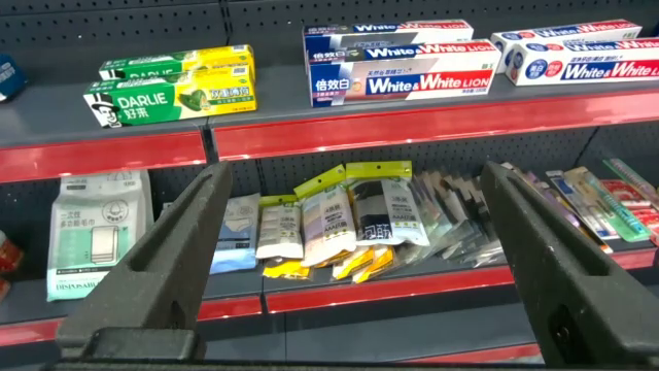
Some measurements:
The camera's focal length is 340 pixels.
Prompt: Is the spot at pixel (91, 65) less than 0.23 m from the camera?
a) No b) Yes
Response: a

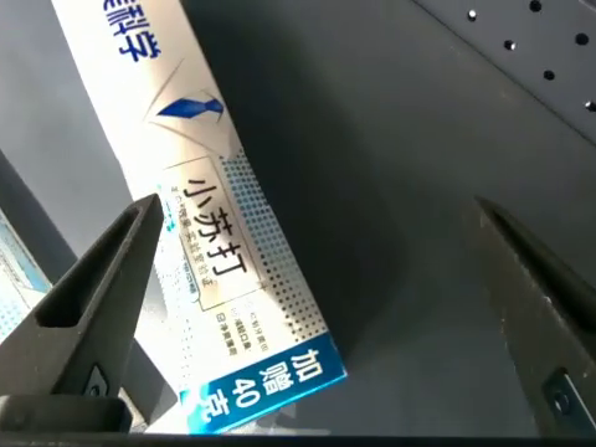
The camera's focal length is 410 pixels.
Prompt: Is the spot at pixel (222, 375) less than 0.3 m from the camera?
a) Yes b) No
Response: a

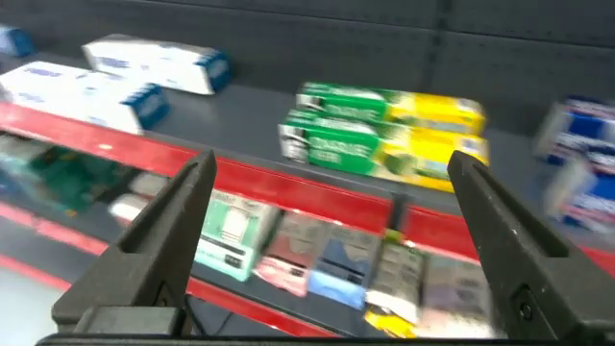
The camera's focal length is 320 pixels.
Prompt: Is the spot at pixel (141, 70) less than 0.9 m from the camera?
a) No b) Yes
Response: b

